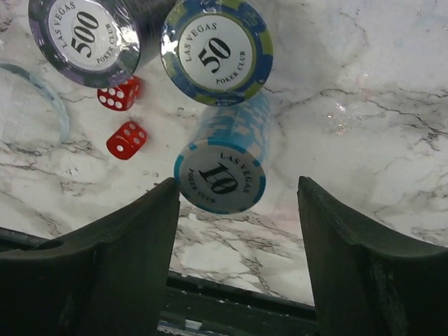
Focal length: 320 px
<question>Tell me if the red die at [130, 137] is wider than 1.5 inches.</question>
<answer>no</answer>
